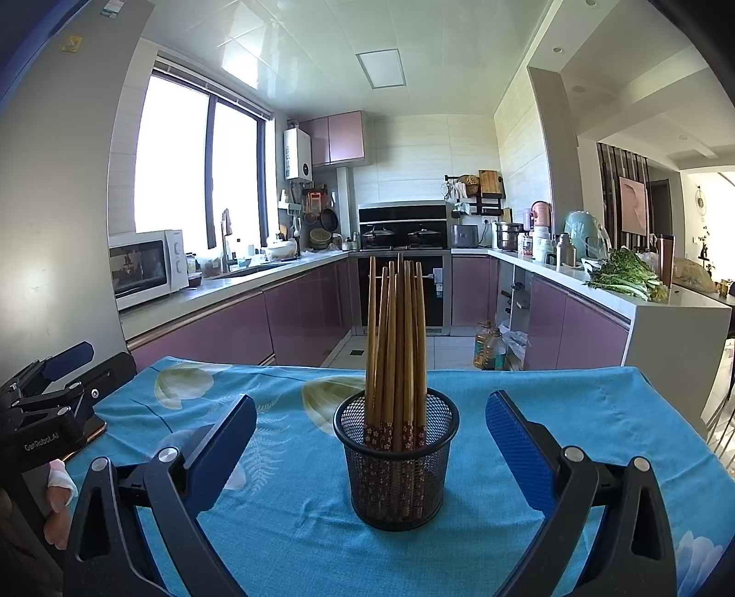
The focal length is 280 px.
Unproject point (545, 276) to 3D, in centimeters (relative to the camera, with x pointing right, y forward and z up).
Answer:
(74.9, 101.9, 17.7)

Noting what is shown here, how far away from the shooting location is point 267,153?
2143 millimetres

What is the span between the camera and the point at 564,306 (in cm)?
87.0

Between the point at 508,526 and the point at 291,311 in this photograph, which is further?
the point at 291,311

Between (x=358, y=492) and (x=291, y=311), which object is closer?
(x=358, y=492)

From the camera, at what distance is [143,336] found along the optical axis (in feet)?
1.910

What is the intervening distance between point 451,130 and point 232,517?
3.279m

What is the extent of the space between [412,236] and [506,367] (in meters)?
1.422

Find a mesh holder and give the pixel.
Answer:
[396,464]

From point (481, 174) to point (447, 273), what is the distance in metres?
1.213

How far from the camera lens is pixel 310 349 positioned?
175.1 cm

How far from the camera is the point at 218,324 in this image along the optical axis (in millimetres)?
911

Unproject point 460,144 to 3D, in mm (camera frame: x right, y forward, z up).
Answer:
(957, 2457, 1830)

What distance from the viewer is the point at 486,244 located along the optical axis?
266.0cm

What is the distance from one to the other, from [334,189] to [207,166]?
1.556 m

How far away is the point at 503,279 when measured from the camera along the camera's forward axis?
1.915 m

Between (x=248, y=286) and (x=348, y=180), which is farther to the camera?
(x=348, y=180)

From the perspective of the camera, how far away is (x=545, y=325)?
3.588 ft
